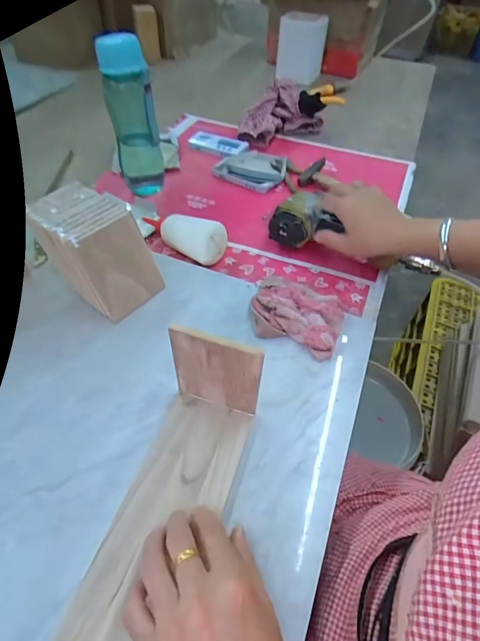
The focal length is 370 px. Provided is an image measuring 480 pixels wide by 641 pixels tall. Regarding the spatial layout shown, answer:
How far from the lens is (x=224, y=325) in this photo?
477 millimetres

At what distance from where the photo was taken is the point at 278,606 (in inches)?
11.59

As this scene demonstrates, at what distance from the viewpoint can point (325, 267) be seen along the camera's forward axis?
0.57m

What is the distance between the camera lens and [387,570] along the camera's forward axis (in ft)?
0.99

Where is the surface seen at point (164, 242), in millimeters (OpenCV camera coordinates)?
(-122, -126, 596)

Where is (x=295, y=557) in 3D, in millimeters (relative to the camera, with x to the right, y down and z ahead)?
(48, 206, 320)

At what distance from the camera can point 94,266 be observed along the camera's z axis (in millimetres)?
434

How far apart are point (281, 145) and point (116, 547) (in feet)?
2.84

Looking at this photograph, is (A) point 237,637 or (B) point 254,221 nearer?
(A) point 237,637

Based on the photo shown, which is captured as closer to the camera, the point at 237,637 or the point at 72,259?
the point at 237,637

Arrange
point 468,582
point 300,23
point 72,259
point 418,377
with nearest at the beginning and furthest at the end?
point 468,582
point 72,259
point 418,377
point 300,23

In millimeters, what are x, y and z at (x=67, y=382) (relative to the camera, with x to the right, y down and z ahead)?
(-196, 70, 418)

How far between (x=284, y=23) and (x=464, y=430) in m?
1.14

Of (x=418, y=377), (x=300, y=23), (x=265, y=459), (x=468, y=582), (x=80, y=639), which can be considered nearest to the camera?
(x=468, y=582)

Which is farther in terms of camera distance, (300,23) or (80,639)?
(300,23)

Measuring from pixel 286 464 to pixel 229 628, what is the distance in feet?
0.50

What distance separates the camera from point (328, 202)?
1.646 feet

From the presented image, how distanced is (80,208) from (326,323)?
33.5cm

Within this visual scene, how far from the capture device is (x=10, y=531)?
12.55 inches

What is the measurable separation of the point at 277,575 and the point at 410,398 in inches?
23.49

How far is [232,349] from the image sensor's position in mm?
314

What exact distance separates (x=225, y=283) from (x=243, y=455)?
9.58 inches

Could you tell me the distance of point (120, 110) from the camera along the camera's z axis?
1.994 feet
